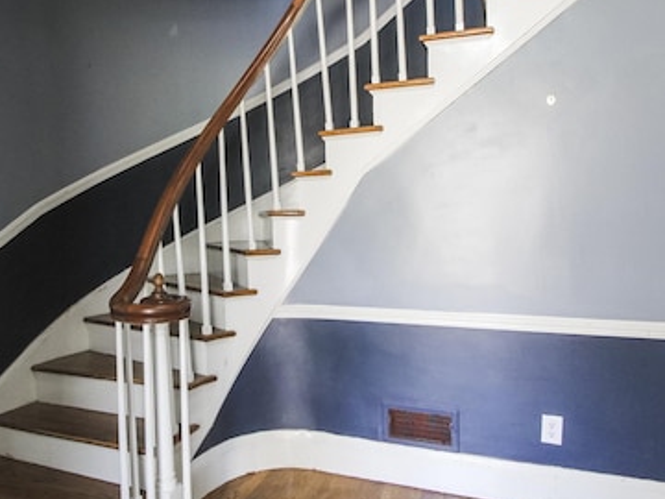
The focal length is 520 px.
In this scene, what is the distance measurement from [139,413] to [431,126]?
167 cm

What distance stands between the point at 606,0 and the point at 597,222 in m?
0.79

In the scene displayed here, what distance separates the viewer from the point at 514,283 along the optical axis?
6.98 ft

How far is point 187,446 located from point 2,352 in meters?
1.17

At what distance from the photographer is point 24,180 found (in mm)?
2414

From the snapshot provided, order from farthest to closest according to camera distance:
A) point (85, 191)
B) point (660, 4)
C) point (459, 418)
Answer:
point (85, 191) > point (459, 418) > point (660, 4)

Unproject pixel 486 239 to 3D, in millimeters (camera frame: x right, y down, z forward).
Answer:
(595, -45, 2134)

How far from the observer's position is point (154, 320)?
157cm

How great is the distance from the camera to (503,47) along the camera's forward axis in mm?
2013

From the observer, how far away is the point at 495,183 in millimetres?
2101

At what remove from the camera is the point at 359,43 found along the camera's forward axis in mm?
2888

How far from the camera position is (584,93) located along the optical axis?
1984 millimetres

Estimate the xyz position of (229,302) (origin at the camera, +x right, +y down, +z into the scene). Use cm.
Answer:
(-46, 23, 226)

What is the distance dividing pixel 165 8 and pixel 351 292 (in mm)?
2014

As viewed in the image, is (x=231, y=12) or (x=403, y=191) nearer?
(x=403, y=191)

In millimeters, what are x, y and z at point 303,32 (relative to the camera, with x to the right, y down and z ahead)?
(-180, -1278, 3006)

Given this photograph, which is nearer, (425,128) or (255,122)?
(425,128)

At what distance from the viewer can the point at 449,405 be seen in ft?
7.34

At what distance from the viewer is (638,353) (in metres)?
2.04

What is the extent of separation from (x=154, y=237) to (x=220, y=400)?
34.0 inches

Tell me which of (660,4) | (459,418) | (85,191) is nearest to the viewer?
(660,4)

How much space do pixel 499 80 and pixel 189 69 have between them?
180 cm
